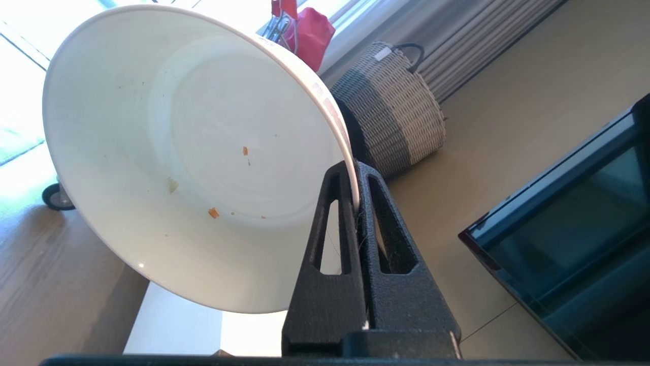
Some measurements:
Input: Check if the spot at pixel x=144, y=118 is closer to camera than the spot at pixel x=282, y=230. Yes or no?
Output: Yes
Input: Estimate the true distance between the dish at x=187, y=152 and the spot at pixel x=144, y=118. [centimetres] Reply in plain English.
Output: A string stretched from the dish at x=187, y=152 to the spot at pixel x=144, y=118 would measure 2.9 cm.
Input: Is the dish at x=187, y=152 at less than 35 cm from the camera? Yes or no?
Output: Yes
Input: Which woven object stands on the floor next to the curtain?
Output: Basket
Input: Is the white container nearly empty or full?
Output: Nearly empty
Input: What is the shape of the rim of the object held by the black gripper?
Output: Round
